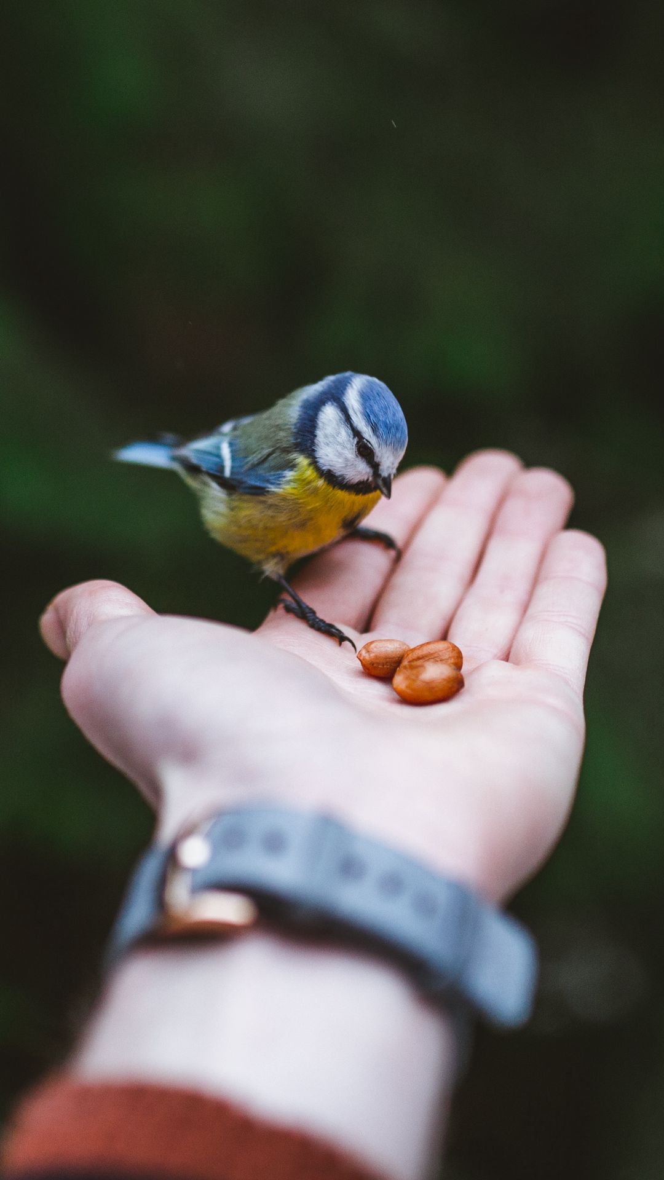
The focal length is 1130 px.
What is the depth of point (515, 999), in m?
0.183
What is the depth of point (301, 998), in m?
0.179
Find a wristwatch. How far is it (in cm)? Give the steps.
Location: (331, 904)
Edge pixels: (143, 858), (533, 957)
Span in pixels = √((533 − 143)² + (957 − 858)²) = 402 px
Physical span ≈ 6.6 cm
Distance = focal length × physical span / span in pixels = 1130 × 6.6 / 402 = 18.6 cm
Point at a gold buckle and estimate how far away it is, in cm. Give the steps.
Location: (203, 901)
Edge pixels: (177, 841), (217, 936)
Span in pixels = √((217 − 177)² + (936 − 841)²) = 103 px
Physical span ≈ 1.7 cm
Distance = focal length × physical span / span in pixels = 1130 × 1.7 / 103 = 18.7 cm
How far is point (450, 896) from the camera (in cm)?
18.6
